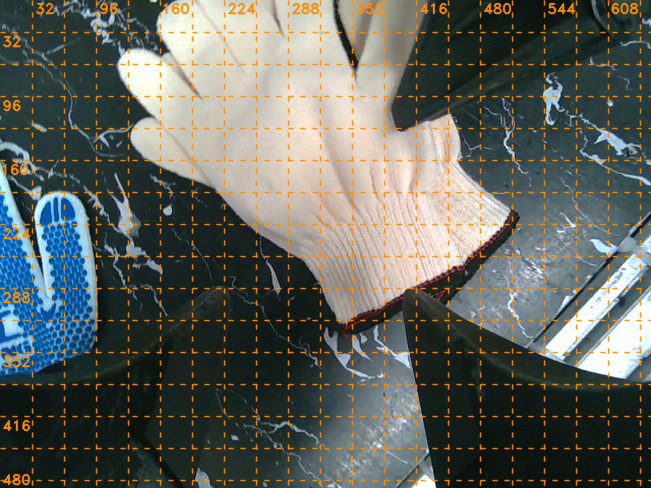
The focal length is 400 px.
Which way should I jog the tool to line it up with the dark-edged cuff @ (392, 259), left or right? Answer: Right.
